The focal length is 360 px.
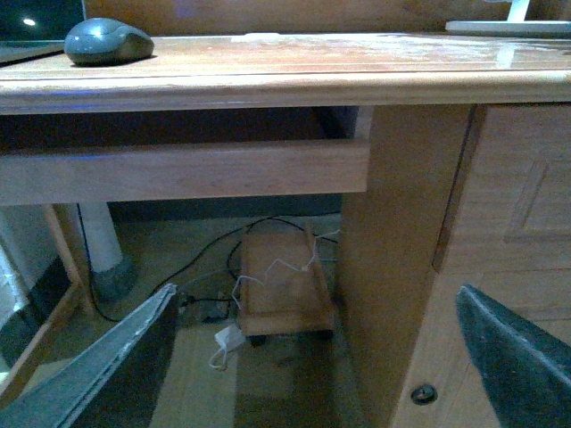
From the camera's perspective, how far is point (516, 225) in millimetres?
395

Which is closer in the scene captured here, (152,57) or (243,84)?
(243,84)

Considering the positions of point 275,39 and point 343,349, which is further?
point 343,349

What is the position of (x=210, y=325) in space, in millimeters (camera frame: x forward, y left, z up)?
(1207, 258, -367)

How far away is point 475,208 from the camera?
0.381 meters

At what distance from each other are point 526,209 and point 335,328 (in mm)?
879

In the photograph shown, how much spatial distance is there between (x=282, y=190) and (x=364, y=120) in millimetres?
100

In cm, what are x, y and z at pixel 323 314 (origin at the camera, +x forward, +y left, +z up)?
(114.1, -12.0, -30.9)

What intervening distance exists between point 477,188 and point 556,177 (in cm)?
8.2

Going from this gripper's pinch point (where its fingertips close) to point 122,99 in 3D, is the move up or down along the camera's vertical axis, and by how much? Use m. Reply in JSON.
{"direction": "up", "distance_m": 0.119}

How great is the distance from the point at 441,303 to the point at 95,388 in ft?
1.536

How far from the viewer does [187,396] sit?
0.963 meters

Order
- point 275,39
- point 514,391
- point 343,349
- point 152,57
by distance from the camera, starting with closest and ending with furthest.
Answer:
1. point 514,391
2. point 152,57
3. point 275,39
4. point 343,349

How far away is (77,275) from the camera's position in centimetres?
113.8

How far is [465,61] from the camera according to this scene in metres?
0.359

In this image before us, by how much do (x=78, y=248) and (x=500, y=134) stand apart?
119.7cm

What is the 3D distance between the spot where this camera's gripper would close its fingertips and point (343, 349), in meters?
1.078

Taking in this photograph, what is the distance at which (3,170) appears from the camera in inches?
11.72

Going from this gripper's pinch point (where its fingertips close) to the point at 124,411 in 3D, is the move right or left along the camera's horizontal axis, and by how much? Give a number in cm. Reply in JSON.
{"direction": "left", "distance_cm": 4.1}

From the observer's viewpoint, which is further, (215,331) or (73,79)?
(215,331)

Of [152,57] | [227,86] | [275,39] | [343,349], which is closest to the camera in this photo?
[227,86]

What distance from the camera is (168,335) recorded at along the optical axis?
0.302 ft

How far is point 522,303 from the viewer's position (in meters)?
0.464

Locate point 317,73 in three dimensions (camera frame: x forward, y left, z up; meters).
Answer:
(0.296, -0.026, 0.121)

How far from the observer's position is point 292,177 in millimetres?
328

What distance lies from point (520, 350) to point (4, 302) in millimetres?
1253

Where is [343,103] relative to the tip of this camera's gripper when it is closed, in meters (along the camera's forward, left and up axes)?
(0.201, -0.041, 0.120)
